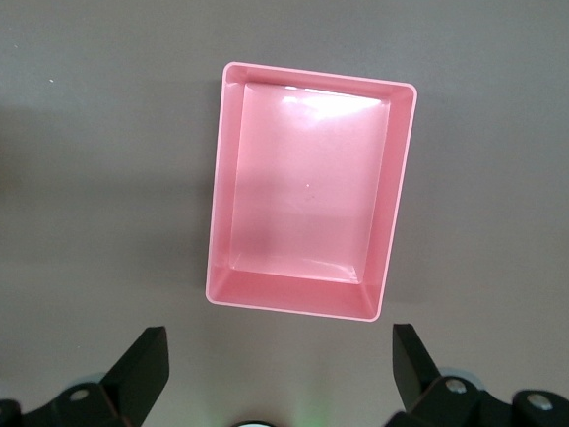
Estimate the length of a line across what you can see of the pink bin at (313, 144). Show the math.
Real size: about 24.5 cm
Edge pixels: (214, 181), (398, 204)
Apparent size = sqrt((398 - 214)^2 + (204 - 181)^2) = 185 px
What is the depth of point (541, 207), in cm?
59.2
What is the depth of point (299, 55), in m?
0.553
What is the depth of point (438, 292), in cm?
62.2
